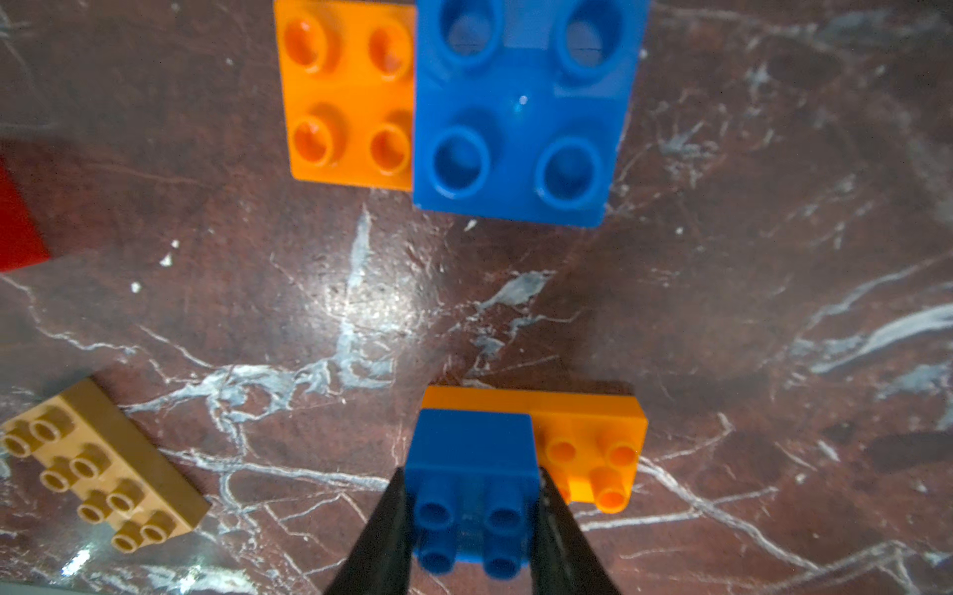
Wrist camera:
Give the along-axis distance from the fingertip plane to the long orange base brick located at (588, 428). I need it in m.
0.006 metres.
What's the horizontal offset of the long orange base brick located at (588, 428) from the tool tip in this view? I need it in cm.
Right 3.3 centimetres.
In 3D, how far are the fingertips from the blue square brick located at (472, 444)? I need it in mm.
18 millimetres.
